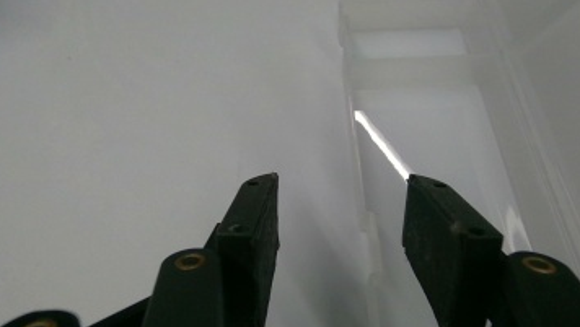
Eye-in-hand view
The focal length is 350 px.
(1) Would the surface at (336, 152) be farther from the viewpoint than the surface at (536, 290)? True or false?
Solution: True.
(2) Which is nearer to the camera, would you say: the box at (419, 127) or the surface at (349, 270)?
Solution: The surface at (349, 270).
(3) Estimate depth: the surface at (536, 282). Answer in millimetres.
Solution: 60 mm.
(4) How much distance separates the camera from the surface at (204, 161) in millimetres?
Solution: 164 mm.
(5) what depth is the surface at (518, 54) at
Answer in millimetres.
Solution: 183 mm.
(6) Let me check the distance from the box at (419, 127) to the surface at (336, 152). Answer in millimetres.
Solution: 42 mm.
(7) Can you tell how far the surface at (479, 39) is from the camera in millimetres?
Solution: 190 mm.
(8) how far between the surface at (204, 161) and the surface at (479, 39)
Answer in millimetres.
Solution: 160 mm.
